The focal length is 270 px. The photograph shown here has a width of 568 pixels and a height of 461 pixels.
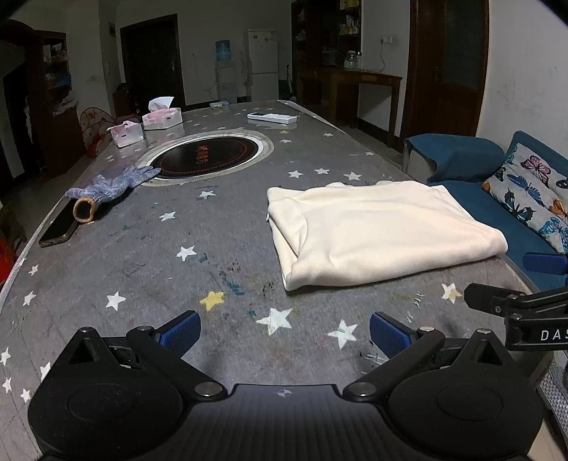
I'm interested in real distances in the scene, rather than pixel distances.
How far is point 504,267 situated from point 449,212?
103 mm

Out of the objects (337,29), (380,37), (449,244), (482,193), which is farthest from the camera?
(337,29)

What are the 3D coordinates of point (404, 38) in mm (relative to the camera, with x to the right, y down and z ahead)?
(1095, -1932, 1648)

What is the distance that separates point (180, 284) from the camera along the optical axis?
238mm

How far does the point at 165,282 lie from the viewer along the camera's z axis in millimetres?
240

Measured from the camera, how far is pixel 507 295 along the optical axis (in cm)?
12.1

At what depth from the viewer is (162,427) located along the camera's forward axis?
4.2cm

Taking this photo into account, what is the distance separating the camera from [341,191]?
1.056 ft

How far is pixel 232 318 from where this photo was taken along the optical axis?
21.1 centimetres

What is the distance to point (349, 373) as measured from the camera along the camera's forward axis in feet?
0.565

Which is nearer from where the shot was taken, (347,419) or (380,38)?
(347,419)

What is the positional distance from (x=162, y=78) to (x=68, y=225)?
477.8cm

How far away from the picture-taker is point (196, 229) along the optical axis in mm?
306

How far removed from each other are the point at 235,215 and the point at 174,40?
4.970 meters

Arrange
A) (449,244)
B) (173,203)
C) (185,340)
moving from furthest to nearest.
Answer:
(173,203) → (449,244) → (185,340)

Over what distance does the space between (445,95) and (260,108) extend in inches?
71.61

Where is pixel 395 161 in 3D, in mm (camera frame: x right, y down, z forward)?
(1000, -800, 2158)

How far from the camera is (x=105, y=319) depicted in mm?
203

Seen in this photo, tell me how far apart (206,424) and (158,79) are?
5149mm

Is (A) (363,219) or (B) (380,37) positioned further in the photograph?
(B) (380,37)

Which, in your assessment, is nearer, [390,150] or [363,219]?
[363,219]

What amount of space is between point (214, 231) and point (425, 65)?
2501 millimetres

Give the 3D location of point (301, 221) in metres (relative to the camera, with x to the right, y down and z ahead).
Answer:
(0.017, -0.029, 0.272)
